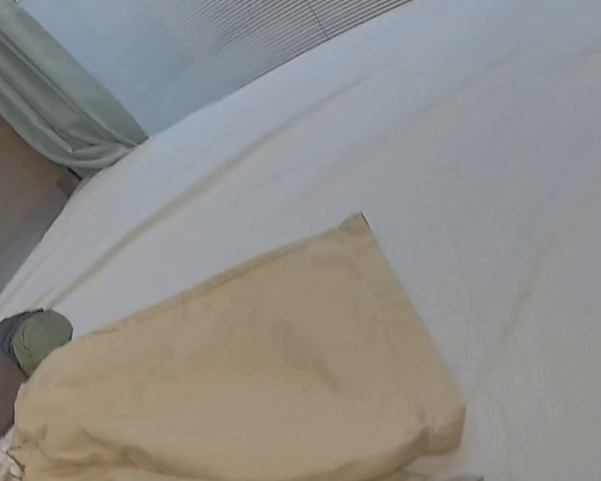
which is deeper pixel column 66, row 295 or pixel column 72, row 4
Pixel column 72, row 4
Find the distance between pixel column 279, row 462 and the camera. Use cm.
20.7 centimetres
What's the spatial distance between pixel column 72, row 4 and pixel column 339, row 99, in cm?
106.2 centimetres
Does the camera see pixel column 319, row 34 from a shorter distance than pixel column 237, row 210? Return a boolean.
False
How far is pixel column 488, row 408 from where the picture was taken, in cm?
21.5 centimetres
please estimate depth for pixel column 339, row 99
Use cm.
65.9 centimetres
